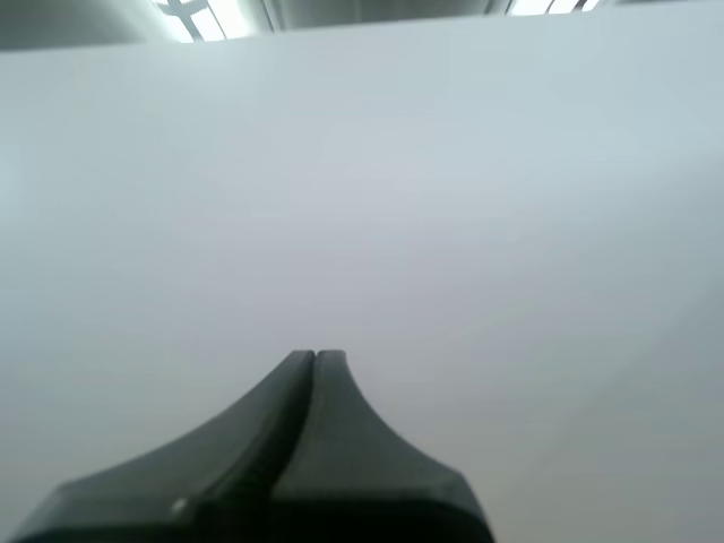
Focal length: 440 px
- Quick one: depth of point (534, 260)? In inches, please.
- 21.5 in.
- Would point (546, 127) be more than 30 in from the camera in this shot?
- no
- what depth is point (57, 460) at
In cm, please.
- Estimated at 53.7 cm.
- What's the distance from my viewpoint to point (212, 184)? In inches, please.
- About 21.9 in from the camera.
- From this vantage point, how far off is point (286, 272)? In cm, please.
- Somewhere near 54.8 cm.
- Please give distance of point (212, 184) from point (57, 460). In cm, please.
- It comes to 39.2 cm.
